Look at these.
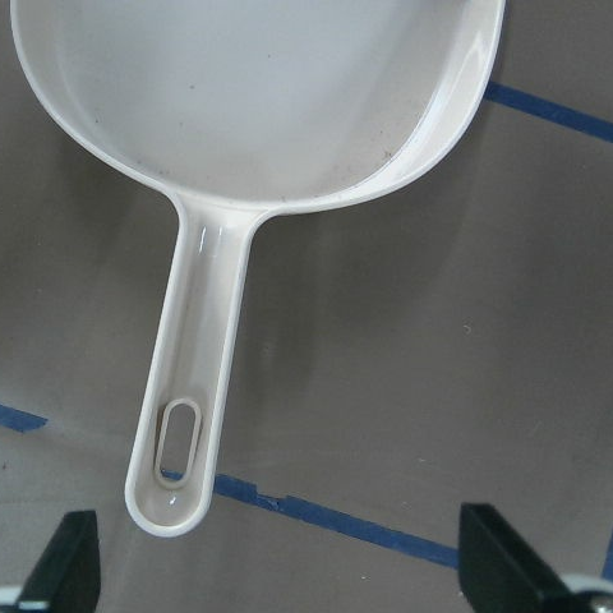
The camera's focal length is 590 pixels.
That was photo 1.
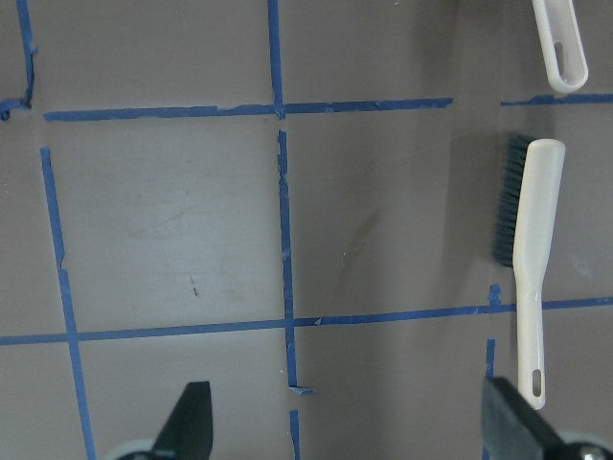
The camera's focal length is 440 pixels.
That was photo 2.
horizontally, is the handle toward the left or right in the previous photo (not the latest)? Left
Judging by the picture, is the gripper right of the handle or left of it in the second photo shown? Left
